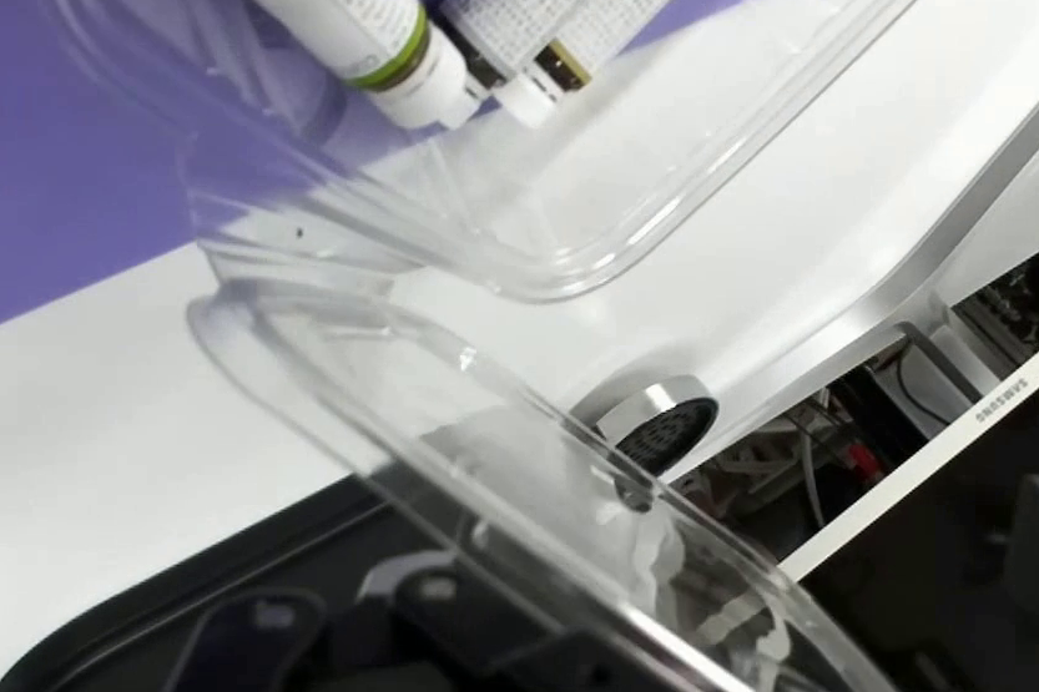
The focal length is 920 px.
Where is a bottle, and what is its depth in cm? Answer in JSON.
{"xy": [621, 0], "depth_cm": 24.1}
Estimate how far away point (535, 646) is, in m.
0.097
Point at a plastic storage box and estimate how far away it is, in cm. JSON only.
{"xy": [521, 206], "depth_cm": 32.3}
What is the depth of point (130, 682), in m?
0.376
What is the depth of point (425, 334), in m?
0.349
